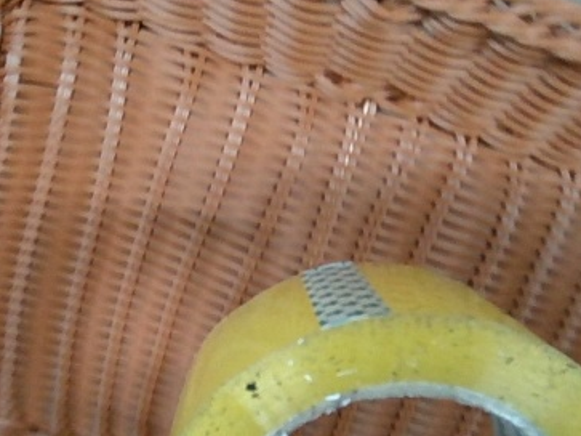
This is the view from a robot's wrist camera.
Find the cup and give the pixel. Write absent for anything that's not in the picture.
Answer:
absent
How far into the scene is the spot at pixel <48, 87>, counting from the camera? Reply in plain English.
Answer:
Depth: 238 millimeters.
